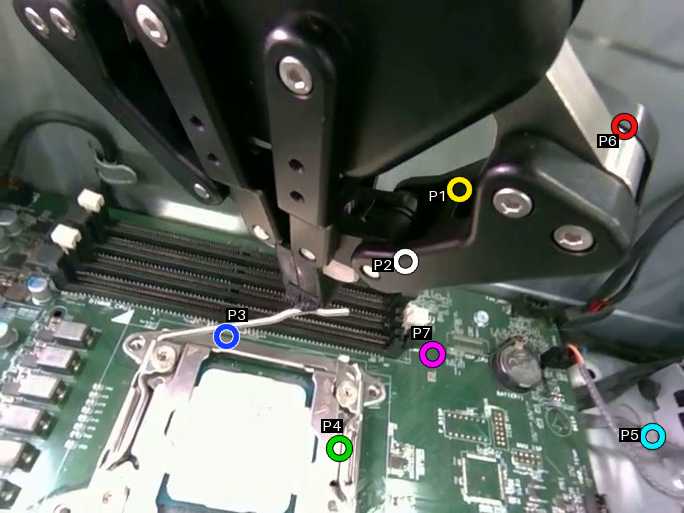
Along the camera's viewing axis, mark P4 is 0.15 metres out.
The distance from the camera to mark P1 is 0.10 metres.
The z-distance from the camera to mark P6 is 0.07 metres.
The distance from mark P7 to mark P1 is 0.11 metres.
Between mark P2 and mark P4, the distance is 0.08 metres.
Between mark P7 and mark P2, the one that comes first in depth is mark P2.
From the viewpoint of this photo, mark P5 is 0.20 metres away.
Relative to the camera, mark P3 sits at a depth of 0.17 metres.
